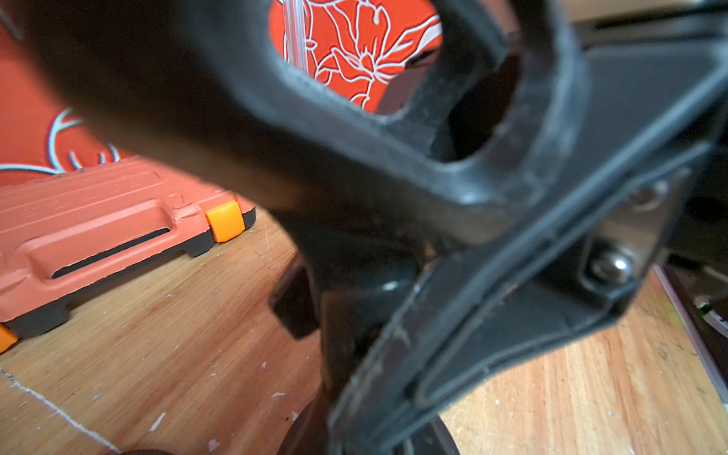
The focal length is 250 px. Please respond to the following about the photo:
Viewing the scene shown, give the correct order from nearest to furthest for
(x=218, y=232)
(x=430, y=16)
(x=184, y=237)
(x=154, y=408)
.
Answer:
(x=154, y=408) < (x=184, y=237) < (x=218, y=232) < (x=430, y=16)

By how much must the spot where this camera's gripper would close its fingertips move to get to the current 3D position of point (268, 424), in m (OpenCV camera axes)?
(-0.068, 0.079, 0.077)

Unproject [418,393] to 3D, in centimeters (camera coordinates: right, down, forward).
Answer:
(1.0, 3.3, 5.2)

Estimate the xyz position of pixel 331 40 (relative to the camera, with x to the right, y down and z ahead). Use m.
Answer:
(-0.091, -0.412, 0.623)

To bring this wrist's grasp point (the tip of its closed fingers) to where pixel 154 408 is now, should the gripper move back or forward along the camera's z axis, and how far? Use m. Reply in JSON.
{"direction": "forward", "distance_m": 0.082}

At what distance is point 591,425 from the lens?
0.593 feet

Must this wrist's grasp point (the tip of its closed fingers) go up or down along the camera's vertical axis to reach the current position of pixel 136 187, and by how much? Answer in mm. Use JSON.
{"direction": "up", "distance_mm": 85}

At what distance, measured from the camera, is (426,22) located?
50.9 centimetres

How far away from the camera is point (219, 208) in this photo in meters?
0.29

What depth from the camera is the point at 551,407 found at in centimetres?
18.9

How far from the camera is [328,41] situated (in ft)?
2.06

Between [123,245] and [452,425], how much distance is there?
0.34 meters

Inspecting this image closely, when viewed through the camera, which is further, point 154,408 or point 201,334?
point 201,334

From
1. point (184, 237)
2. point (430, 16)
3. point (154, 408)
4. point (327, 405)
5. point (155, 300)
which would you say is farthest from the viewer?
point (430, 16)

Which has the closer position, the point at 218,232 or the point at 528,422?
the point at 528,422

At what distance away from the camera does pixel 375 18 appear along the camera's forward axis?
1.812 feet

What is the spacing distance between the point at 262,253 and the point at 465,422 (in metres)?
0.25

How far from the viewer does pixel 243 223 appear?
316mm

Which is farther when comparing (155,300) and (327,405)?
(155,300)

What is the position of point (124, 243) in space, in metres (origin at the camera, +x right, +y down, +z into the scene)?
(-0.250, 0.023, 0.261)

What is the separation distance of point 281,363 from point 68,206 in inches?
10.64

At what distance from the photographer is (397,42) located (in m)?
0.55

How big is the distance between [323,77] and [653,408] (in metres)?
0.77

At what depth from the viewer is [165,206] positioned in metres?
0.27

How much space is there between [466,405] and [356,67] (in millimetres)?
652

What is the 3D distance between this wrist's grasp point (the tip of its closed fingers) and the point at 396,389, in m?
0.05

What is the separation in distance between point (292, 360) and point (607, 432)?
0.760 ft
